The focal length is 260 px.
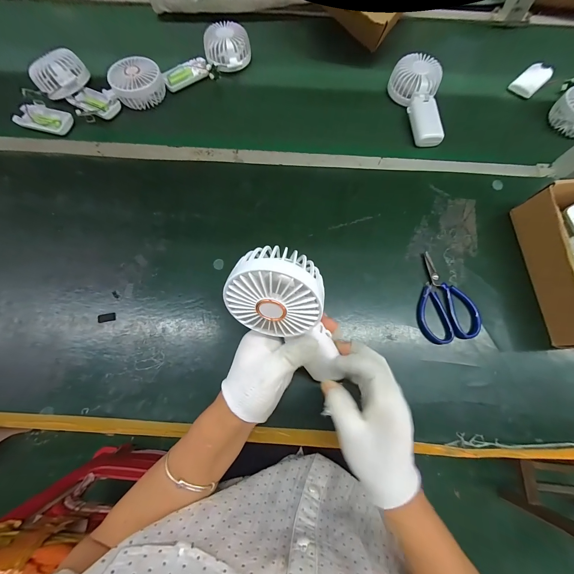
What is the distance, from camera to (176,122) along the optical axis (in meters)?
0.51

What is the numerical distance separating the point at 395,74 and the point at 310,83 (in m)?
0.18

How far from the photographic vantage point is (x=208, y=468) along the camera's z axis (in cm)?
27.2

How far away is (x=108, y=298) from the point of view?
363 mm

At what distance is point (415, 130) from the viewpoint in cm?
44.4

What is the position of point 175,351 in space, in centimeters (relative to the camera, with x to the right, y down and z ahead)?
(-15.0, 8.6, 34.5)

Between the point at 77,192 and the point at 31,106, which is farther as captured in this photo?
the point at 31,106

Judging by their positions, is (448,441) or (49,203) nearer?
(448,441)

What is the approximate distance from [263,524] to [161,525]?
3.79 inches

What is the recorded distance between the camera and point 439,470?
3.027 ft

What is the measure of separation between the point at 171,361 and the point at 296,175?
1.113 ft

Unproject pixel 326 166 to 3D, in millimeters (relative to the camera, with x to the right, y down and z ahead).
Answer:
(66, -202, 432)

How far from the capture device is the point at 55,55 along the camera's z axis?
44.1 centimetres

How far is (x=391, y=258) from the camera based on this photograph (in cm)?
38.0

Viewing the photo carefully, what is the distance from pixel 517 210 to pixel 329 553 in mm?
491

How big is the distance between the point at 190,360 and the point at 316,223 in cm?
26.8

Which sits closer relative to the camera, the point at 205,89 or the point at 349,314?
the point at 349,314

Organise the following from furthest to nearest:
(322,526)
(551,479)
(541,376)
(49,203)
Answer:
1. (551,479)
2. (49,203)
3. (541,376)
4. (322,526)

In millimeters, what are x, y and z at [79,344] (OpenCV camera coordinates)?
(-278, 77, 345)

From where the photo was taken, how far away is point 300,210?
403 mm

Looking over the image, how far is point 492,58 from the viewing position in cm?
55.4

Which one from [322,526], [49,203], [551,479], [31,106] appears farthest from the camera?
[551,479]

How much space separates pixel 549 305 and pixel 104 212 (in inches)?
25.15
